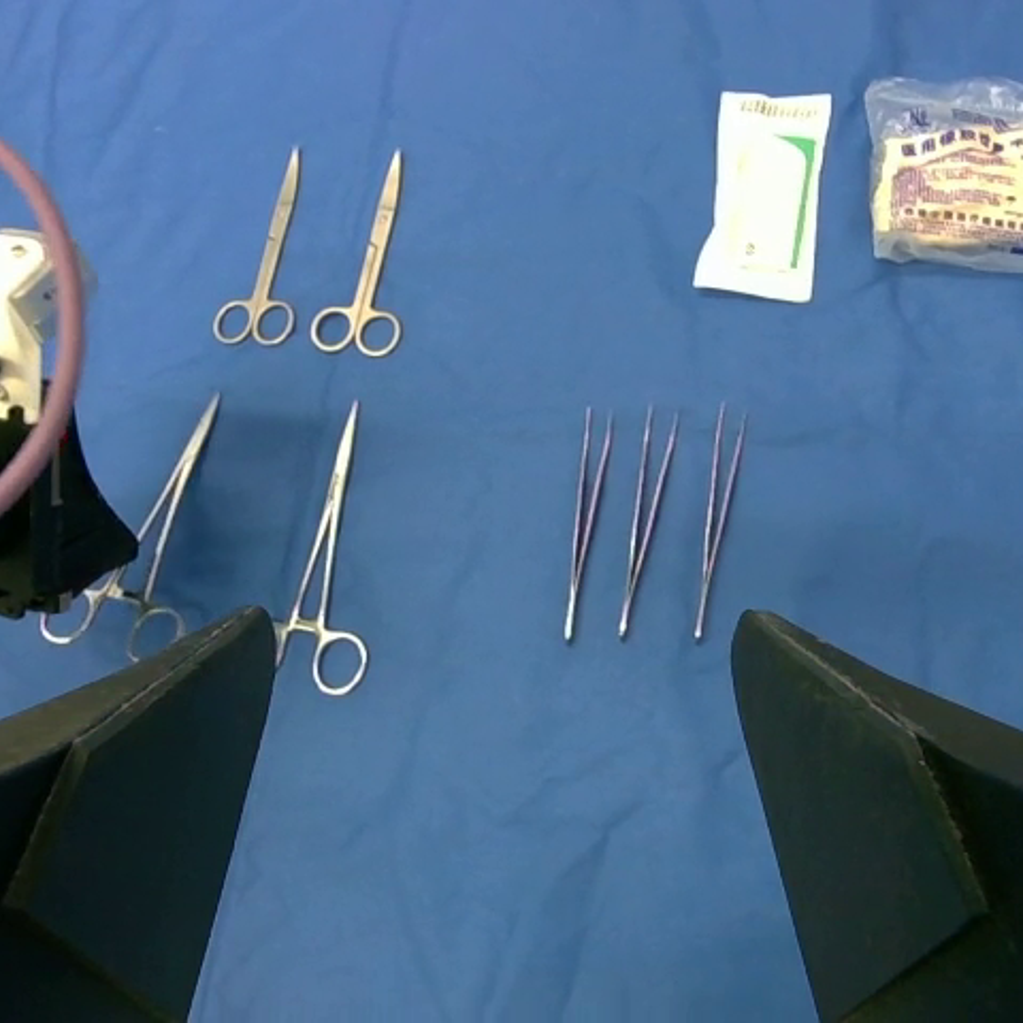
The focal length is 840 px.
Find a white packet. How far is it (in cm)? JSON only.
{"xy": [770, 139], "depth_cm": 46.1}
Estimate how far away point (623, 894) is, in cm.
37.0
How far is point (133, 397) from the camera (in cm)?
49.8
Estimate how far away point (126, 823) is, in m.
0.093
